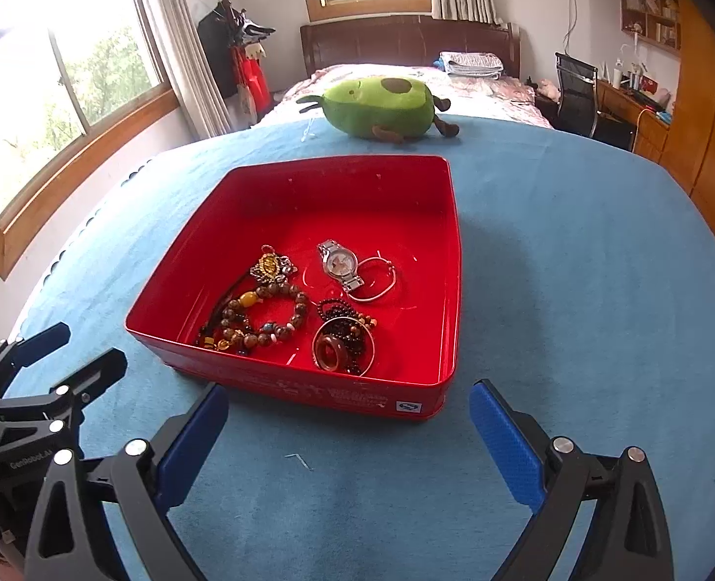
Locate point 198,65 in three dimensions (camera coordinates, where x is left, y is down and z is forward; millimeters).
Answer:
(990, -1445, 1315)

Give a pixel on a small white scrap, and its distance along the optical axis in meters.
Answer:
(300, 459), 0.182 meters

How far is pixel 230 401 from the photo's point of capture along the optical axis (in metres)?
0.213

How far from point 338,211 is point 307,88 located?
82.90 inches

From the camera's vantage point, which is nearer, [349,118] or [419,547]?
[419,547]

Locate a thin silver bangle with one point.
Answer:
(376,281)

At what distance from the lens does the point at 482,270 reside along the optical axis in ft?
0.858

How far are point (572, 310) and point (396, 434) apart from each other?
18.9cm

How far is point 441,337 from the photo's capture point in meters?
0.227

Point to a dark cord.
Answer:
[269, 266]

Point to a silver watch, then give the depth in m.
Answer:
[341,263], 0.267 m

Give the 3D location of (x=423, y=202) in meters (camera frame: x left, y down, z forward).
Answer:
(-0.072, -0.096, 0.313)

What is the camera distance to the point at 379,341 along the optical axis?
232 millimetres

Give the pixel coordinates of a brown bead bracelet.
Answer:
[261, 322]

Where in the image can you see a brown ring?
(335, 348)

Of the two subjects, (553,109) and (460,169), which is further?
(553,109)

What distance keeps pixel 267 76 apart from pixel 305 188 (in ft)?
8.803

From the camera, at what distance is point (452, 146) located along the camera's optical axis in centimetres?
41.3

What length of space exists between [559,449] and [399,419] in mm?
143

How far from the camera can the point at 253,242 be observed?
1.075 feet

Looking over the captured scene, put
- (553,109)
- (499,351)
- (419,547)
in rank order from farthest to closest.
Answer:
(553,109), (499,351), (419,547)

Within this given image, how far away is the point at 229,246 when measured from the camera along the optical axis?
328mm

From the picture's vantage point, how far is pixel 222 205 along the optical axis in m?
0.314
